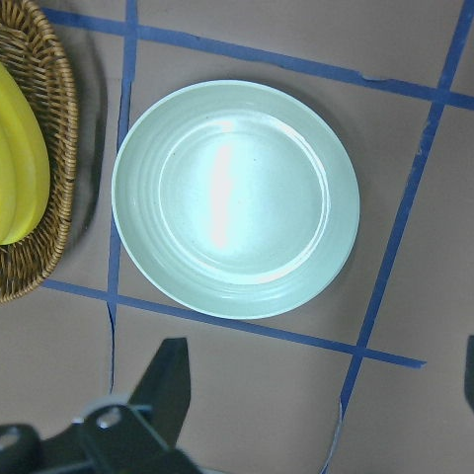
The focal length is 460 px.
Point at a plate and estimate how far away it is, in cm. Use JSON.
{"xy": [236, 197], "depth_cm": 38.4}
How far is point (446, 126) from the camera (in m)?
0.356
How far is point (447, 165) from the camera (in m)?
0.367
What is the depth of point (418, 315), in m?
0.418
